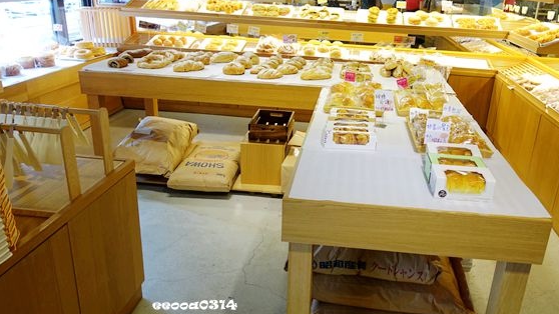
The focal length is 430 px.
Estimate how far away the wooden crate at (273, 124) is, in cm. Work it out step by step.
Endpoints: (248, 126), (293, 126)
Real span ≈ 33.4 cm
Span in the image = 293 − 248 = 45 px
Depth = focal length × real span / span in the image = 430 × 33.4 / 45 = 319.2 cm
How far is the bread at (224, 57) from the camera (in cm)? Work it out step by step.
Endpoints: (210, 57), (237, 57)
Real span ≈ 23.1 cm
Span in the image = 237 − 210 = 27 px
Depth = focal length × real span / span in the image = 430 × 23.1 / 27 = 367.9 cm
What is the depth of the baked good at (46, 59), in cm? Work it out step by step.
Endpoints: (35, 59), (55, 59)
Real span ≈ 18.0 cm
Span in the image = 55 − 35 = 20 px
Depth = focal length × real span / span in the image = 430 × 18.0 / 20 = 387.0 cm
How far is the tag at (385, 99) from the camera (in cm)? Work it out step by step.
Endpoints: (384, 89), (384, 112)
Real span ≈ 10.8 cm
Span in the image = 112 − 89 = 23 px
Depth = focal length × real span / span in the image = 430 × 10.8 / 23 = 201.9 cm
